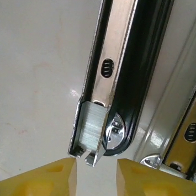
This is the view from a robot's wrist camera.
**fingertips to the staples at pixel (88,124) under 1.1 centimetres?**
no

